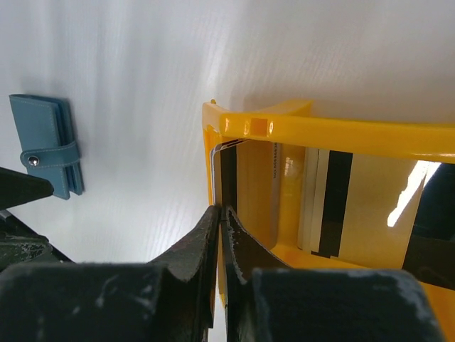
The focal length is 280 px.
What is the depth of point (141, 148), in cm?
25.0
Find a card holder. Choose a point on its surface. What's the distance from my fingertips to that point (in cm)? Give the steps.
Where the fingertips would meet: at (220, 211), depth ≈ 14.9 cm
Card holder: at (50, 156), depth ≈ 27.3 cm
Forward = object depth − fingertip depth = 27.3 − 14.9 = 12.4 cm
Right of the fingertips ≈ -17.2 cm
Down from the fingertips ≈ -3.7 cm
Distance = √(forward² + right² + down²) = √(12.4² + (-17.2)² + (-3.7)²) = 21.5 cm
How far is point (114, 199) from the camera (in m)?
0.291
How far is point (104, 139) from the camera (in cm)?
26.9
